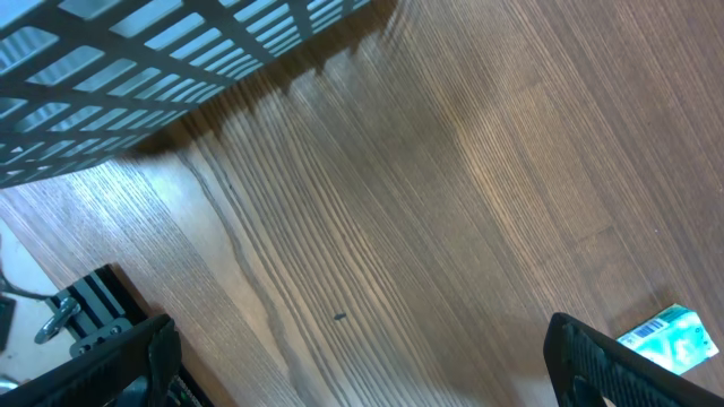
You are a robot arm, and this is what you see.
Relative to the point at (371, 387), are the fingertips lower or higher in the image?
higher
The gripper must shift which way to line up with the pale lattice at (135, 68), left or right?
left
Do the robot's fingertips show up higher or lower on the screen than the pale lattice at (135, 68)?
lower
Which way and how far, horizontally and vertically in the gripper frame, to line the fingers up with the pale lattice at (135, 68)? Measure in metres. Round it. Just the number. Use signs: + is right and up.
(-0.10, 0.06)
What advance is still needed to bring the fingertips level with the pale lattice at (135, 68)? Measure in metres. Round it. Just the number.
0.10
